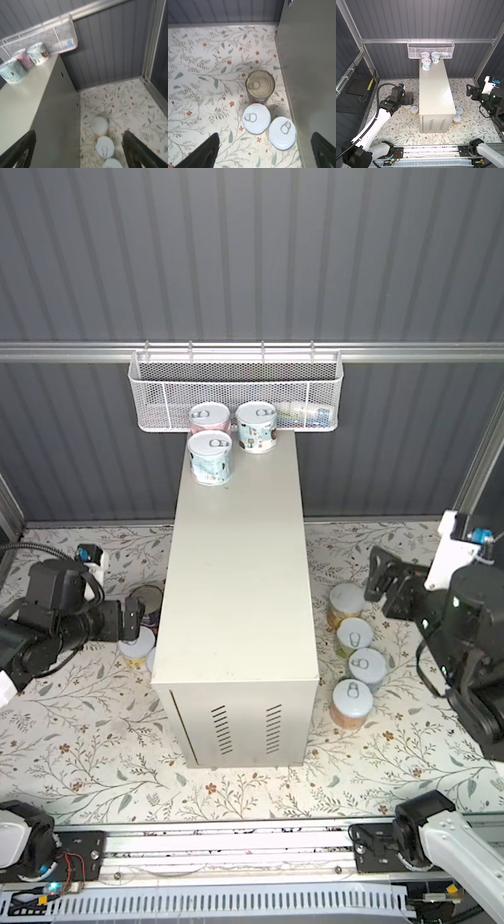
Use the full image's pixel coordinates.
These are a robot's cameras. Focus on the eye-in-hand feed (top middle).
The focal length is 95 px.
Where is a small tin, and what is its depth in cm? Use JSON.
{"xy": [256, 118], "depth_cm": 24.9}
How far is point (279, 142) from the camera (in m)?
0.236
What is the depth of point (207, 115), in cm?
29.5
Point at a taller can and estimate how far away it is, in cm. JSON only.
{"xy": [260, 84], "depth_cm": 23.5}
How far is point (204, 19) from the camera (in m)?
0.433
